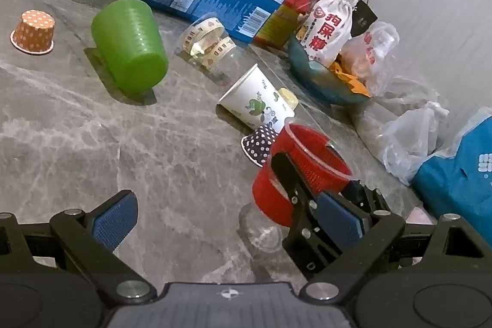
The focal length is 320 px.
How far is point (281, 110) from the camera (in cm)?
38.9
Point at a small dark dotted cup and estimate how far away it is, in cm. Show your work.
Position in the image: (261, 143)
Edges: (249, 159), (267, 124)
Size in pixels = √((267 - 249)² + (159 - 124)²) = 39 px
Actual size ≈ 4.6 cm
Depth = focal length × actual size / size in pixels = 320 × 4.6 / 39 = 37.7 cm
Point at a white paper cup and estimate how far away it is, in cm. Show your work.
Position in the image: (257, 98)
Edges: (241, 121), (275, 88)
Size in pixels = √((275 - 241)² + (121 - 88)²) = 47 px
Actual size ≈ 5.8 cm
Depth = focal length × actual size / size in pixels = 320 × 5.8 / 47 = 39.5 cm
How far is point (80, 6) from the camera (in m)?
0.396
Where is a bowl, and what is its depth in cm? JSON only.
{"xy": [317, 74], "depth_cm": 66.0}
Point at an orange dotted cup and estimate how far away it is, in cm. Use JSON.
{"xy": [34, 31], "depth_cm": 26.1}
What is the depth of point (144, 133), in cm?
29.1
